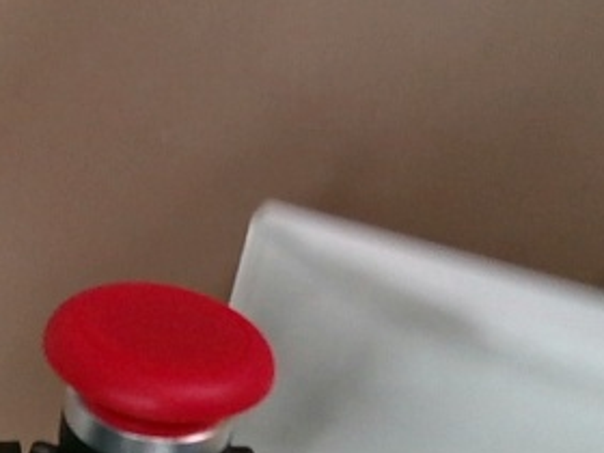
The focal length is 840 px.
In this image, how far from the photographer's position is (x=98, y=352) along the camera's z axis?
0.13 meters

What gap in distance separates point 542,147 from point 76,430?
0.995 feet

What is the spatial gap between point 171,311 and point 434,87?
0.26 meters

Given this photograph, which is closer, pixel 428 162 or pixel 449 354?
pixel 449 354

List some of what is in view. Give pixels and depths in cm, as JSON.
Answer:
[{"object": "red cap", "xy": [158, 359], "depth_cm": 13.3}, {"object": "drawer", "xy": [516, 428], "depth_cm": 26.4}]

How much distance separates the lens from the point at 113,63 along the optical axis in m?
0.39

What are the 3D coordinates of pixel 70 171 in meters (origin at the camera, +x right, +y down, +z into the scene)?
(-0.116, -0.027, 0.406)

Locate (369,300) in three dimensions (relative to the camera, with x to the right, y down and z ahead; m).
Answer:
(0.020, 0.023, 0.265)

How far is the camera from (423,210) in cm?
40.3

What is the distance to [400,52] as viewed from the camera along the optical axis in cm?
38.2

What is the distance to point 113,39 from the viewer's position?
1.265 ft

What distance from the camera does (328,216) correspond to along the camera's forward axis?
0.41 meters

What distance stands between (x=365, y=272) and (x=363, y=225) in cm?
14.3

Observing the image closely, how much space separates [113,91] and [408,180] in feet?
0.48

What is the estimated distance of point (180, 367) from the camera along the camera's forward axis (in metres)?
0.13

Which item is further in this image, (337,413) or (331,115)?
(331,115)

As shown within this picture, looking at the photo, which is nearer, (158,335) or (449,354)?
(158,335)

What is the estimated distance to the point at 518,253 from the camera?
40.6 centimetres
